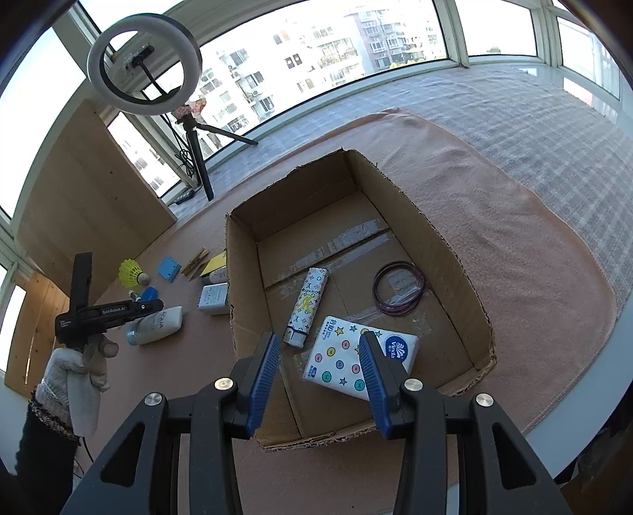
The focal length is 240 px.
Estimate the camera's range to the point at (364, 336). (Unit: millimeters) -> 113 mm
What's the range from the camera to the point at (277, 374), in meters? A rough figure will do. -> 0.21 m
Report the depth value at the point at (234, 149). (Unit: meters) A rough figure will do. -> 0.54 m
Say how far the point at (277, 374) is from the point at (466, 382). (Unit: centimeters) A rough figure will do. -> 16 cm
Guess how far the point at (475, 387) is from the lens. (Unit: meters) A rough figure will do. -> 0.15 m
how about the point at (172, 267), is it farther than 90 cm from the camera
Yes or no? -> no
